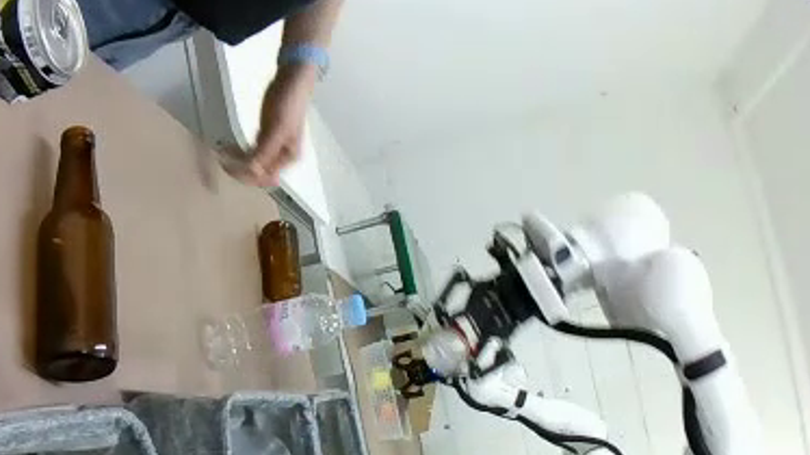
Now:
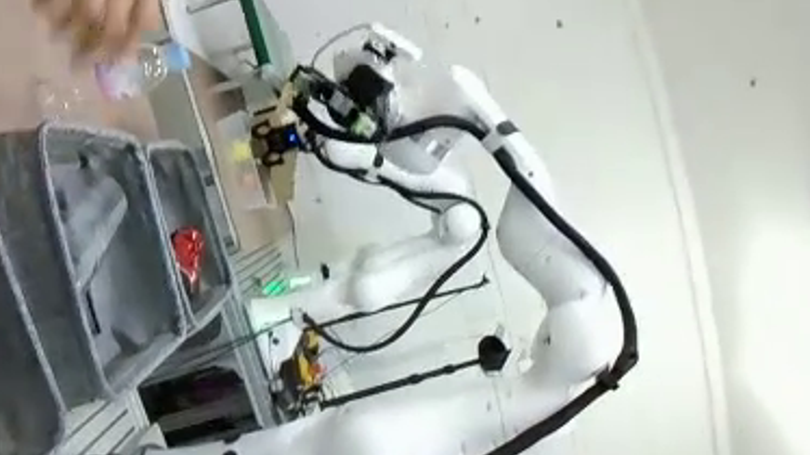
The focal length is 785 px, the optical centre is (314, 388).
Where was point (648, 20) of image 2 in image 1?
[783, 251]
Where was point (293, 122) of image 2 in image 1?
[435, 355]
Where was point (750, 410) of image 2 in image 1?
out of view
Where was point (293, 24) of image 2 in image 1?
[433, 246]
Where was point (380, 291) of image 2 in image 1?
out of view
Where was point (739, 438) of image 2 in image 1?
out of view
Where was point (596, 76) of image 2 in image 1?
[731, 310]
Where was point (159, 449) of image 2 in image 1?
out of view
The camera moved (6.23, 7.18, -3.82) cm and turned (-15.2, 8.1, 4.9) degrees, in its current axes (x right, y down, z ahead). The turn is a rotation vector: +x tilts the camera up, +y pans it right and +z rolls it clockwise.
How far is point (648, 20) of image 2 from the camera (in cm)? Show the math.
Same point in image 1: (783, 251)
Lens distortion: too large to triangulate
Depth by eye ≈ 295.0 cm
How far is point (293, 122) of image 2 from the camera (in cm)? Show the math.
Same point in image 1: (435, 355)
Lens distortion: too large to triangulate
Depth by eye ≈ 211.5 cm
